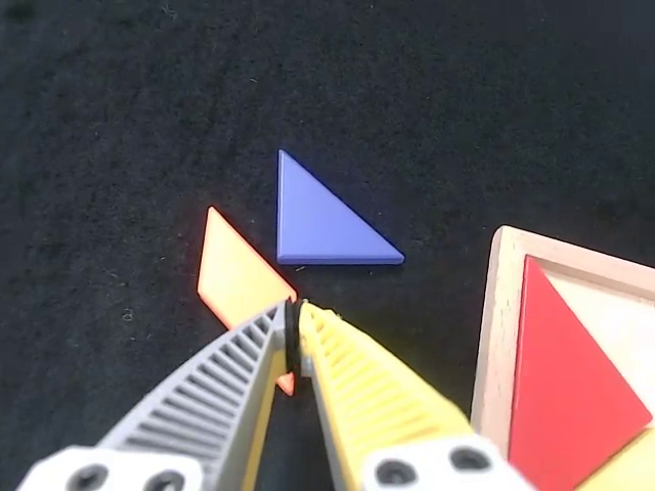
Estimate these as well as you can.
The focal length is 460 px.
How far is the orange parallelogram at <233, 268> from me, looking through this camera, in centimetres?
Roughly 17.5 centimetres
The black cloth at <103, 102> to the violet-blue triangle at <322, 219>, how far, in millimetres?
Roughly 114 millimetres
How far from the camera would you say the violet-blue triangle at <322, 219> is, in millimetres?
Roughly 187 millimetres
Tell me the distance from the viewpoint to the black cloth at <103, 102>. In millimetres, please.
Roughly 210 millimetres
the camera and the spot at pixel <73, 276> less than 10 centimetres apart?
No
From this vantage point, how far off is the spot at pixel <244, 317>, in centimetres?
Roughly 16.9 centimetres
